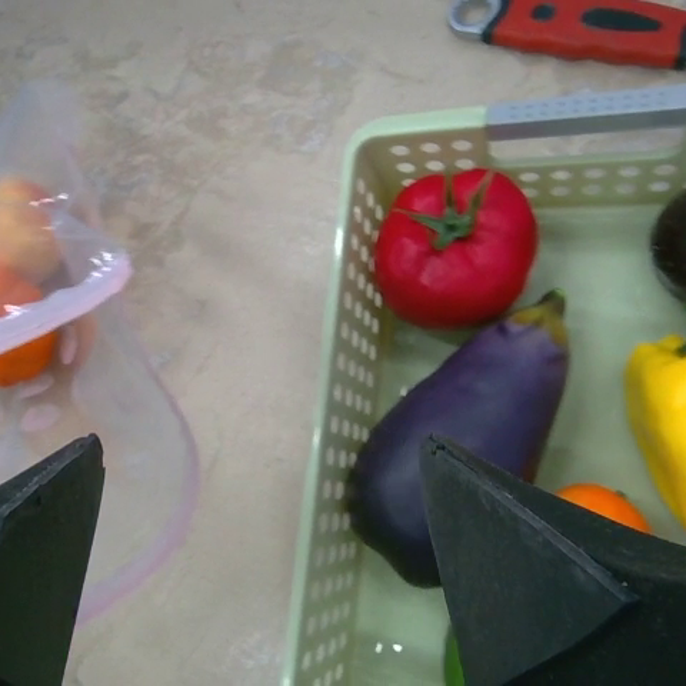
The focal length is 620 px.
**Tell me how wide the red tomato is. Reply in plain English.**
Best guess: 73 mm.

**How far off is the red tomato @ x=456, y=243 from the purple eggplant @ x=482, y=403? Reply in plain English.**
Roughly 74 mm.

**Distance of the red tomato from the lens? Reply in plain English.**
It's about 284 mm away.

